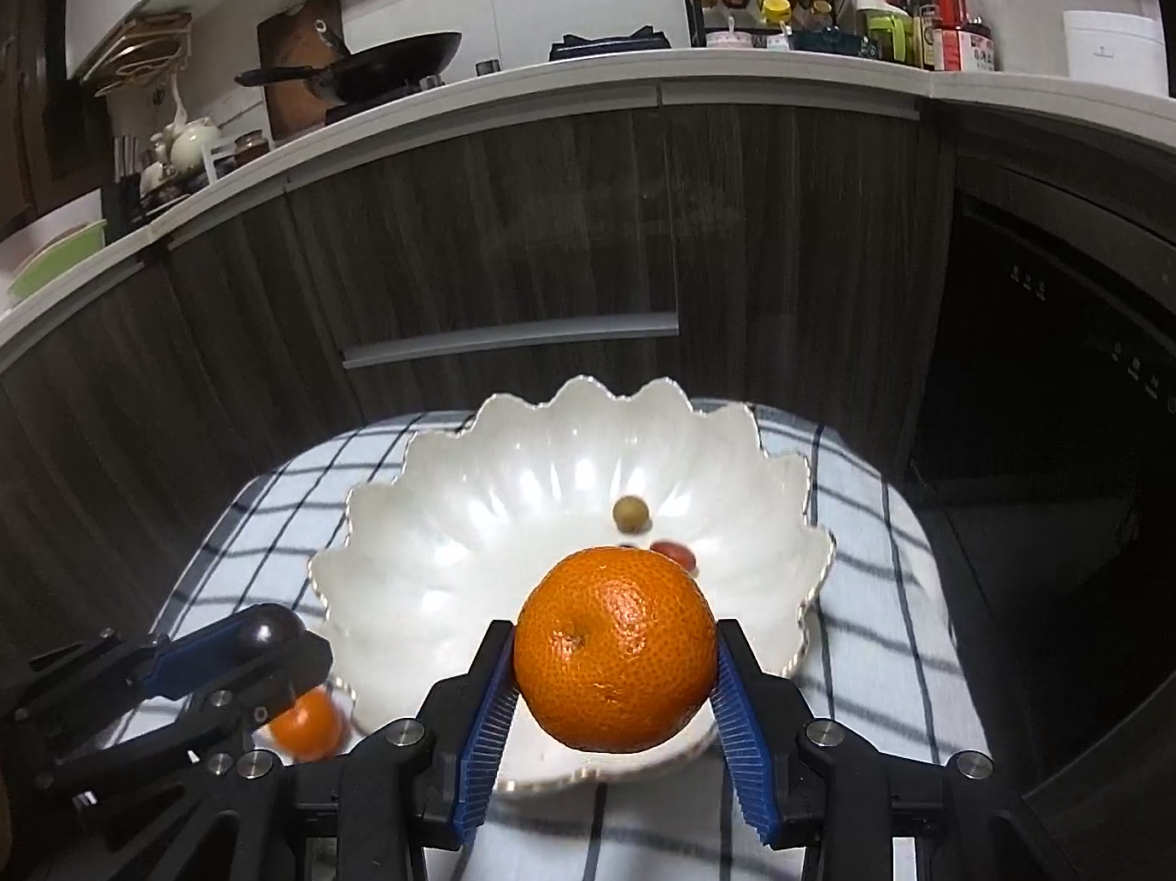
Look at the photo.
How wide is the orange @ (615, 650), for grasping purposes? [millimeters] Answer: 42
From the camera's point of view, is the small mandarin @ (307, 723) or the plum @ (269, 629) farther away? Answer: small mandarin
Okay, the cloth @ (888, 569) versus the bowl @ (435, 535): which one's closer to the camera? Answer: cloth
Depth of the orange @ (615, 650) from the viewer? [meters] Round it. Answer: 0.10
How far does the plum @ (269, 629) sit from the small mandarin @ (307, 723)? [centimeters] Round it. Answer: 13
